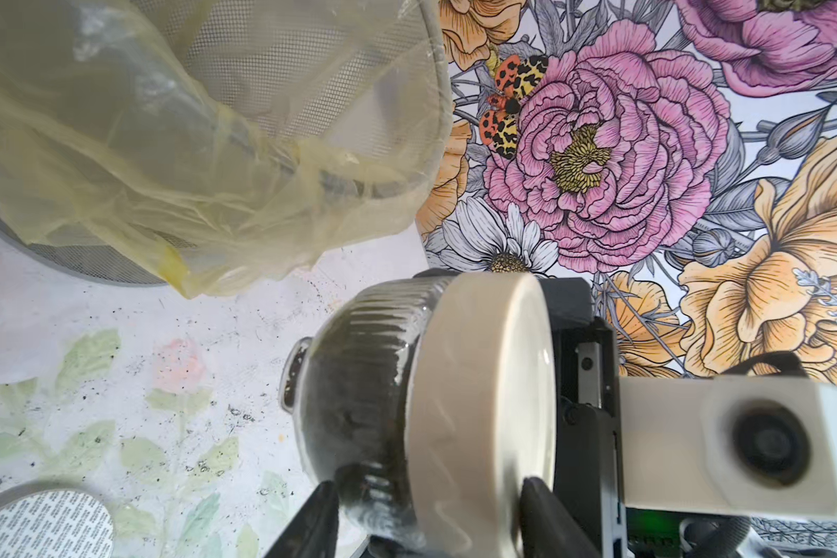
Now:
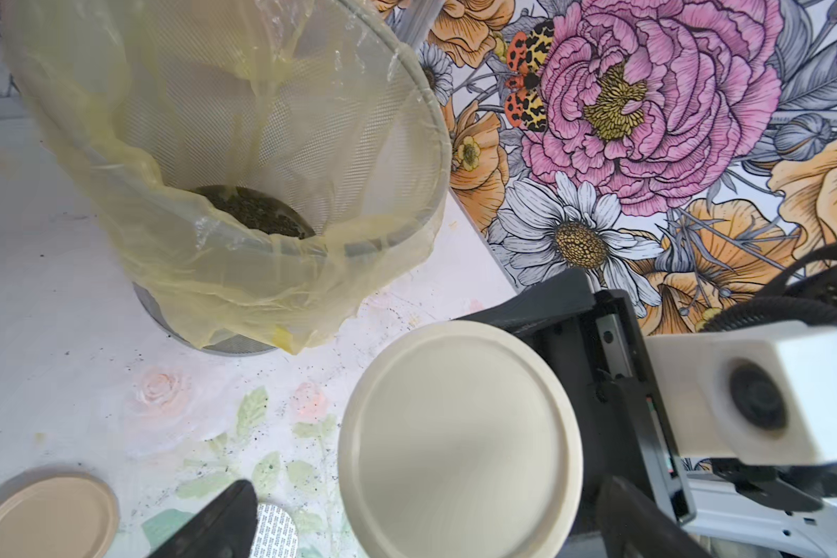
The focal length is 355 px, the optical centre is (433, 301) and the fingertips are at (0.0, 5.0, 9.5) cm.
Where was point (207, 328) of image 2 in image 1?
[51, 215]
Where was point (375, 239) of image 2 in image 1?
[359, 180]
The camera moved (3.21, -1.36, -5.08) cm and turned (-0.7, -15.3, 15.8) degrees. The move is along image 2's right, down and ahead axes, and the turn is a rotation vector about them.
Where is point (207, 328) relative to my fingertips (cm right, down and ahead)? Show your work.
Same point in image 1: (51, 215)
Lens distortion: small, but non-square pixels can throw off triangulation
Depth ≈ 22.7 cm
Right of the camera = (x - centre x) · depth / focal length = (207 - 433) · 22.7 / 355 = -14.5 cm
Down from the camera = (y - centre y) · depth / focal length = (328 - 301) · 22.7 / 355 = 1.7 cm
Offset = (right, down, depth) - fingertips = (-14.5, 1.7, 22.7) - (0.0, 5.0, 9.5) = (-14.5, -3.3, 13.2) cm
Is that point where the fingertips would close? no
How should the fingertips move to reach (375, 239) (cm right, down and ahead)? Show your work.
Same point in image 1: (359, 180)
Lens distortion: small
Without the rotation = (359, 180) rotated by (0.7, 15.3, -15.8) degrees = (424, 190)
Disparity in x = 424 - 375 = 49 px
Pixels from centre = 424 - 433 = -9 px
Depth = (focal length · move right - pixels from centre · move ahead) / disparity = (355 · 3.21 - (-9) · (-5.08)) / 49 = (1139.55 - 45.72) / 49 = 1093.83 / 49 = 22.3 cm
Right of the camera ≈ -3.6 cm
Down from the camera ≈ -3.6 cm
Offset = (right, down, depth) - fingertips = (-3.6, -3.6, 22.3) - (0.0, 5.0, 9.5) = (-3.6, -8.6, 12.8) cm
Is that point where the fingertips would close? no
